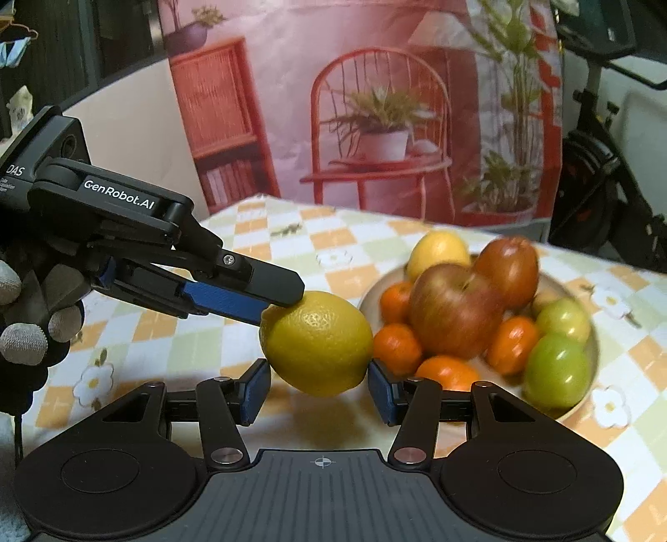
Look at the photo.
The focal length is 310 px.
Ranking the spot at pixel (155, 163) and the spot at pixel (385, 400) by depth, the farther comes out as the spot at pixel (155, 163).
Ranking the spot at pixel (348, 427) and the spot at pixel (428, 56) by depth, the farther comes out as the spot at pixel (428, 56).
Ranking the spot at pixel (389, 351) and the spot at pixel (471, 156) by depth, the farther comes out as the spot at pixel (471, 156).
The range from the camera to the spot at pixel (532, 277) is 0.210 metres.
